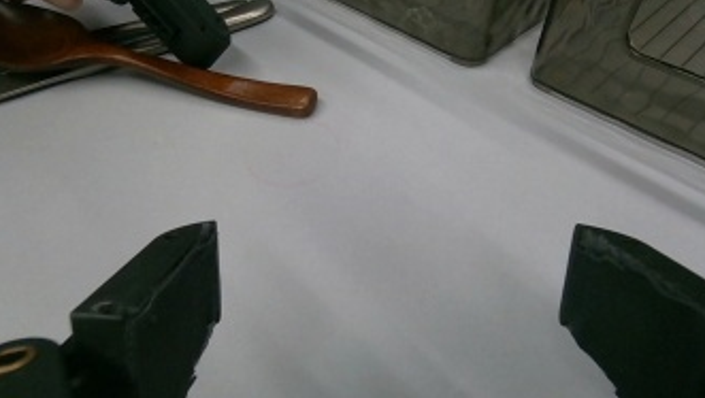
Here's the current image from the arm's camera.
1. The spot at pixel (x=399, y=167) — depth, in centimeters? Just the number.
18.4
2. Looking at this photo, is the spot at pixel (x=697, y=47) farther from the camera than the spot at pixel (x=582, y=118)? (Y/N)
Y.
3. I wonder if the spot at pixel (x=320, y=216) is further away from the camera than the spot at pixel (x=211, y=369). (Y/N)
Y.
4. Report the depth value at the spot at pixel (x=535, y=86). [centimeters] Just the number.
21.4
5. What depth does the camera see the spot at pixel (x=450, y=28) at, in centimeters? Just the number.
22.0
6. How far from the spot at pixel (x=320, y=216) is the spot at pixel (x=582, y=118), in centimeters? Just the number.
12.0
